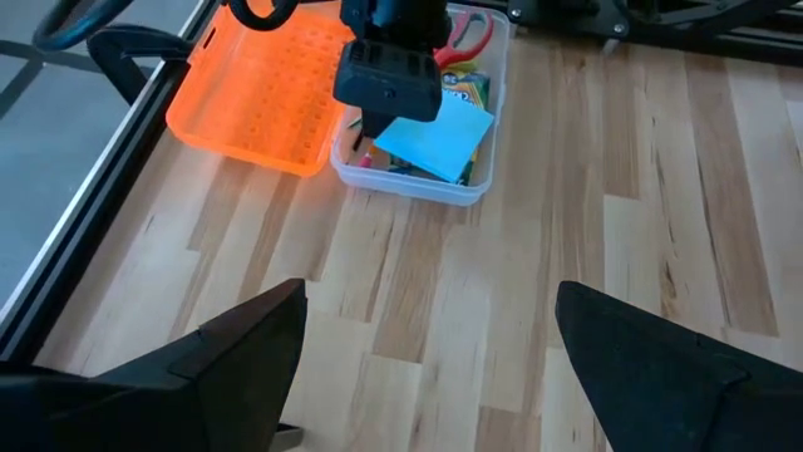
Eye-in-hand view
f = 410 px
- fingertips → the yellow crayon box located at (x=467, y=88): 12.3 inches
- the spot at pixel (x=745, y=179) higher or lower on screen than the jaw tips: higher
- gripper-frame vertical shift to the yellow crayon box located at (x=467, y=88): 2.0 inches up
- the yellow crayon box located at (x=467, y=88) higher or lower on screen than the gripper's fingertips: higher
